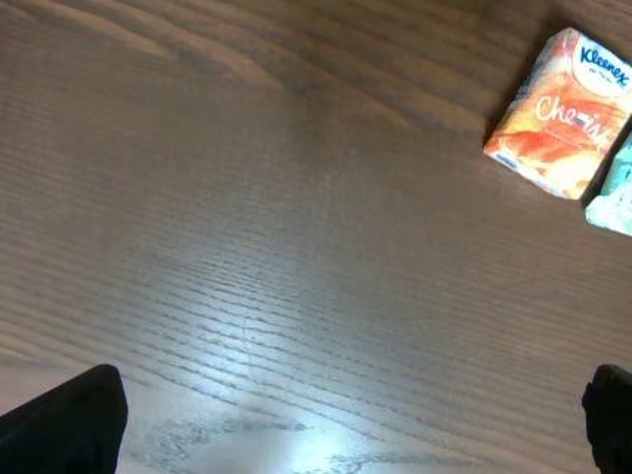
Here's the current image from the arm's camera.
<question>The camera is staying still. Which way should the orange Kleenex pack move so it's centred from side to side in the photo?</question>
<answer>Left</answer>
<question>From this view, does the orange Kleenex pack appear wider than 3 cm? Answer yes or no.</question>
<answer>Yes</answer>
